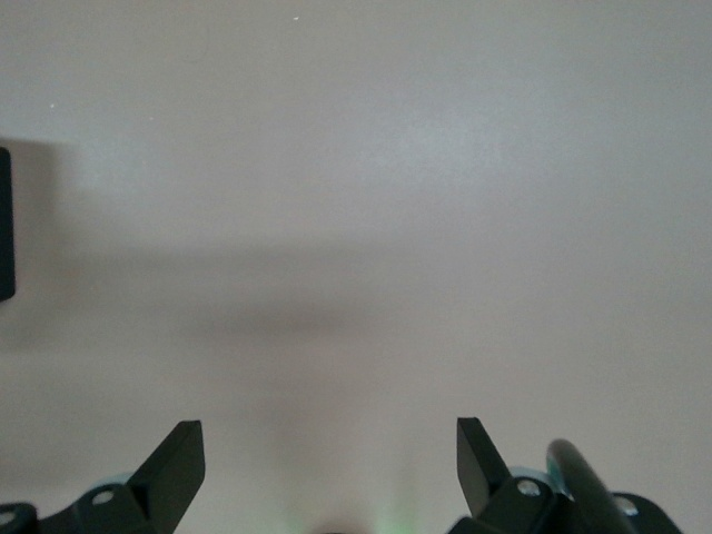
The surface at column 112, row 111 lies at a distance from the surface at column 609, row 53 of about 67.8 centimeters.
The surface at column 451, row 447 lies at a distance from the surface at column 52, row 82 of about 79.0 centimeters.
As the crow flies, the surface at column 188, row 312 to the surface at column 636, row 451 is 71.8 centimeters.
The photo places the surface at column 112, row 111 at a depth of 60.0 centimeters.
